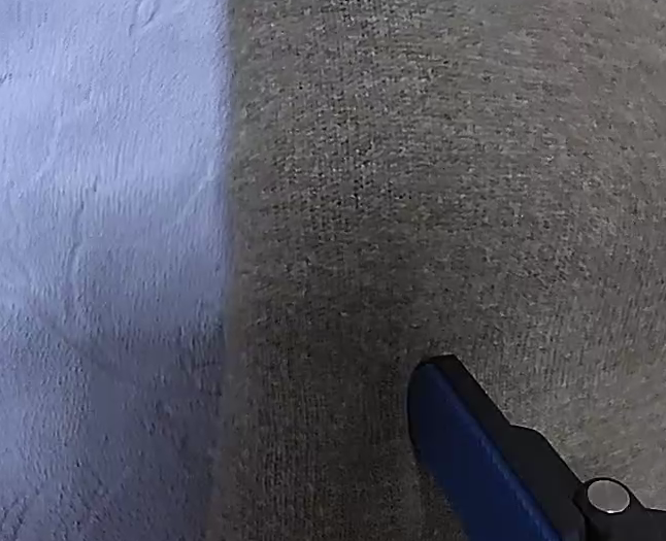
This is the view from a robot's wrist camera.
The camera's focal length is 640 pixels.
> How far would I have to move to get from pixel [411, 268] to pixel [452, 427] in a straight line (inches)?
about 1.4 inches
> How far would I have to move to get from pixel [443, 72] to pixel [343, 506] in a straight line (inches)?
about 3.6 inches
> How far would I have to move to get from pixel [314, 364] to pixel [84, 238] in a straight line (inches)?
about 2.1 inches
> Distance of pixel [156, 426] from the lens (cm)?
about 12.4 centimetres
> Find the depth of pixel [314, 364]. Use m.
about 0.127 metres
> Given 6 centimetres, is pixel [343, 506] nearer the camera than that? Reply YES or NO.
NO
